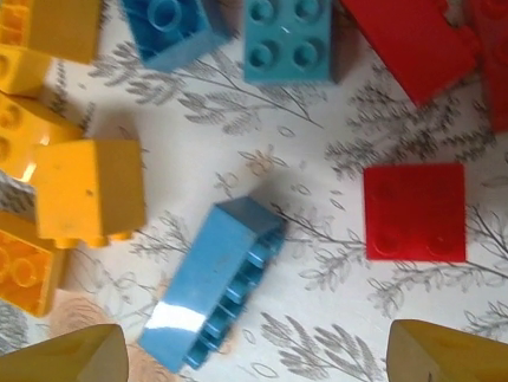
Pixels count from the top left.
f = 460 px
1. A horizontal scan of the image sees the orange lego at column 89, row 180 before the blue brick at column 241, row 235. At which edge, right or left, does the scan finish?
right
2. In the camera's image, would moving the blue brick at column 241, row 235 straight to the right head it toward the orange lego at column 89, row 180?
no
